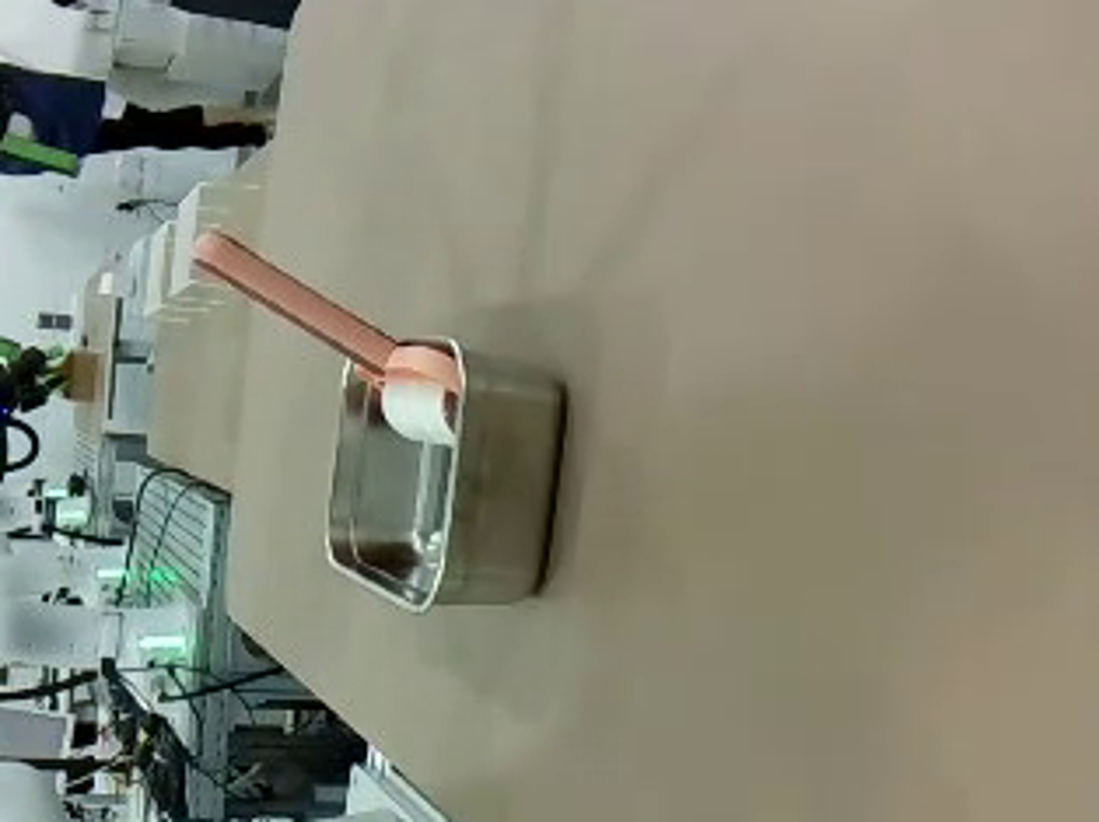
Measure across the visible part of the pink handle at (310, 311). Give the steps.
Physical span ~ 11.0 cm
Edges: (197, 238), (388, 362)
Span in the image = sqrt((388 - 197)**2 + (362 - 238)**2) = 228 px
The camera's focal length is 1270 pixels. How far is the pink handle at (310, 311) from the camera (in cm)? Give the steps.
Distance from the camera = focal length * physical span / span in the image = 1270 * 11.0 / 228 = 61.3 cm
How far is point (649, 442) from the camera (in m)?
0.511
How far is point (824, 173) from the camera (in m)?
0.407
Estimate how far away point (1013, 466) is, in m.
0.326
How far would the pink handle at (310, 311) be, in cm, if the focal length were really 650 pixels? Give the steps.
Distance from the camera = focal length * physical span / span in the image = 650 * 11.0 / 228 = 31.4 cm
